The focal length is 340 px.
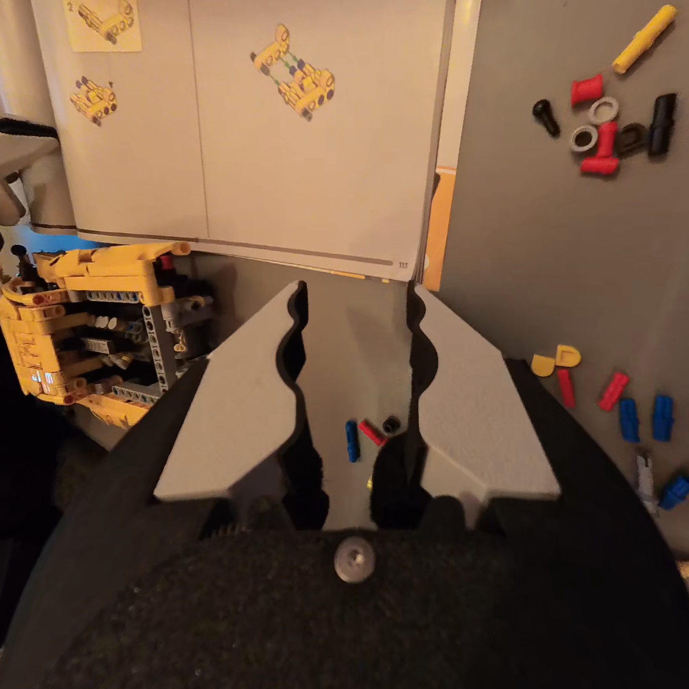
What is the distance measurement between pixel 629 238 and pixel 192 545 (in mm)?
147

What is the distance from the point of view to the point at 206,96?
17.8 cm

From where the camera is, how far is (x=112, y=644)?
0.05 meters

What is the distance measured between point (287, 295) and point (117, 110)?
0.573ft

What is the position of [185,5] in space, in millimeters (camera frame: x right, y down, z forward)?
(-79, -170, 164)

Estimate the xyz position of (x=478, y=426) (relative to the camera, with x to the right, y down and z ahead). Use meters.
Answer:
(0.029, 0.017, 0.074)

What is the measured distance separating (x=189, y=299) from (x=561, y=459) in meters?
0.19

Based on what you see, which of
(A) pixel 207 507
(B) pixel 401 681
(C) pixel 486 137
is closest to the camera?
(B) pixel 401 681

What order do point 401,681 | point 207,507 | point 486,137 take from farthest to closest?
point 486,137, point 207,507, point 401,681

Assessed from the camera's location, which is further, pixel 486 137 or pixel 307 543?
pixel 486 137

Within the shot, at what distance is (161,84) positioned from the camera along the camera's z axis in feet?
0.59

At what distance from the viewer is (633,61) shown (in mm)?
93

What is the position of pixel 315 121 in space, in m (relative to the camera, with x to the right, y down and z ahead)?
(-0.013, -0.104, 0.153)

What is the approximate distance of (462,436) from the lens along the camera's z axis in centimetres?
7.2

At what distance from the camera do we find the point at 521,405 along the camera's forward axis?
0.256 feet

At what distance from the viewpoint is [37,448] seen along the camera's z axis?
1.268 ft

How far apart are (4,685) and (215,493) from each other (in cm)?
3.0

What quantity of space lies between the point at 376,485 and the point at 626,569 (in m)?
0.15

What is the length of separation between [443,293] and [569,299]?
0.05 metres

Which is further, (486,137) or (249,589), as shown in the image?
(486,137)

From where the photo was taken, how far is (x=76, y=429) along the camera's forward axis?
40.2cm

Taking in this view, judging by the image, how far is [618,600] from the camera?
49 mm
